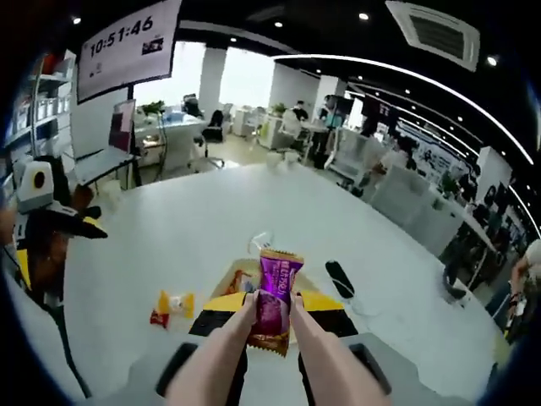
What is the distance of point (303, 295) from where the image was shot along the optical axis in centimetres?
9.9

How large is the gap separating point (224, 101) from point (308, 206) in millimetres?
4740

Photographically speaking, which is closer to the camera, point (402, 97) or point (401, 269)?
point (401, 269)

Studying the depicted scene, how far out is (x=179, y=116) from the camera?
1.917 m

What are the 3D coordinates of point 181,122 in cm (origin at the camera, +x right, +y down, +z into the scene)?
(-116.0, -109.9, 184.2)

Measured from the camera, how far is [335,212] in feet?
2.239

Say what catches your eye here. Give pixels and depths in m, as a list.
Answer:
- purple wrapped candy (275,298): 0.112 m
- pale container tray (230,272): 0.349 m

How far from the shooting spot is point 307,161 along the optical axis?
11.843 ft

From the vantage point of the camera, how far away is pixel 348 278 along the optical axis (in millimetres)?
422

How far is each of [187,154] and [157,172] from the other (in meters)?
0.558

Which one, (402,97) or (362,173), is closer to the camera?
(362,173)

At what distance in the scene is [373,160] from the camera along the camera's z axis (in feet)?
5.685

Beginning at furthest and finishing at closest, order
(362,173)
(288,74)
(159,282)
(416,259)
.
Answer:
1. (288,74)
2. (362,173)
3. (416,259)
4. (159,282)

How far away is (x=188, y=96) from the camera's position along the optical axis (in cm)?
336.3

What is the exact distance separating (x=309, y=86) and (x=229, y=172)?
6240 mm

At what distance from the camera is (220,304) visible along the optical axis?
8.6 centimetres

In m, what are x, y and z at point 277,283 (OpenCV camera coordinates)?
(0.003, 0.054, 0.122)

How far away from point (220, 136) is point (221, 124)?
0.195 m
